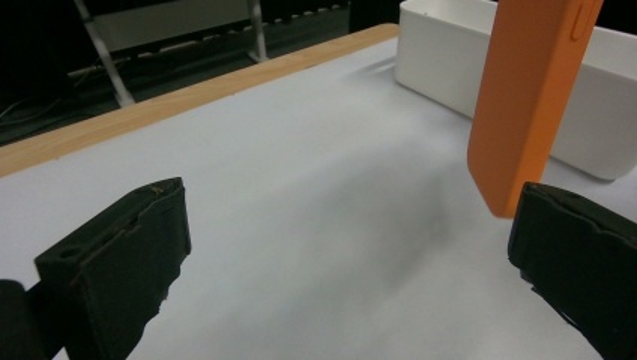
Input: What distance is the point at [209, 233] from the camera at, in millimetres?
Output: 257
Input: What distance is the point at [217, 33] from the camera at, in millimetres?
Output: 2034
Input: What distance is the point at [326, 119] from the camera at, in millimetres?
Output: 370
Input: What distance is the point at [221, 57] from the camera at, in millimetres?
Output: 1882
